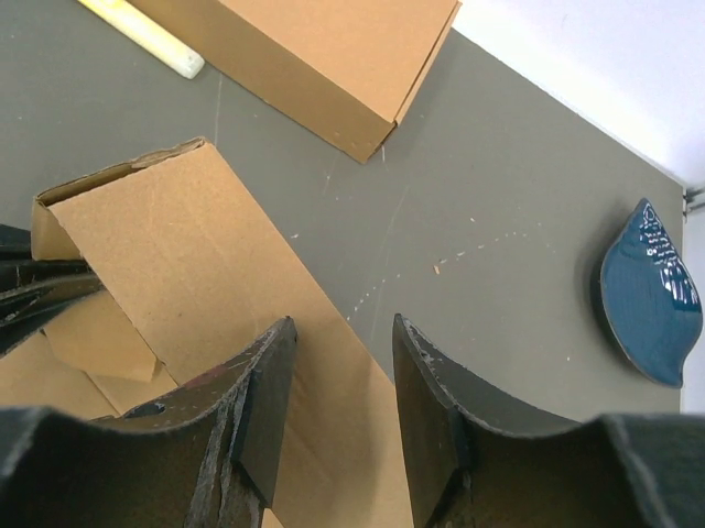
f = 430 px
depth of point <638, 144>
597 mm.

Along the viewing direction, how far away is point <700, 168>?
610 mm.

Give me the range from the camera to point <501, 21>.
515 mm.

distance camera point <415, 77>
374 mm.

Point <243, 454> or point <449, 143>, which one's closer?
Point <243, 454>.

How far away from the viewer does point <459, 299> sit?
404 mm.

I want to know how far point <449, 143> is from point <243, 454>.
426 mm.

